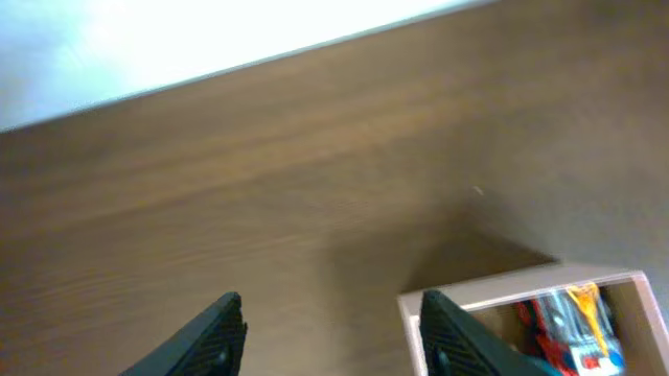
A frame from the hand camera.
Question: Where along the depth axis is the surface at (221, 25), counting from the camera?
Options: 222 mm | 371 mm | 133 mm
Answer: 371 mm

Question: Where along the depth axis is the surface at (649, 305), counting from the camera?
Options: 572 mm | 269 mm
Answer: 269 mm

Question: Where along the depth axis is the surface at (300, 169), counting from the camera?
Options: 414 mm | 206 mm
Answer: 414 mm

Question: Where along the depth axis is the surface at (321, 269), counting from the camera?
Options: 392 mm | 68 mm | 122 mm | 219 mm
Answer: 392 mm

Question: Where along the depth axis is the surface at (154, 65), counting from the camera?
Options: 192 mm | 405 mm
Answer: 405 mm

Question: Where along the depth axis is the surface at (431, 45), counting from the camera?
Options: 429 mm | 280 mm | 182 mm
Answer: 429 mm

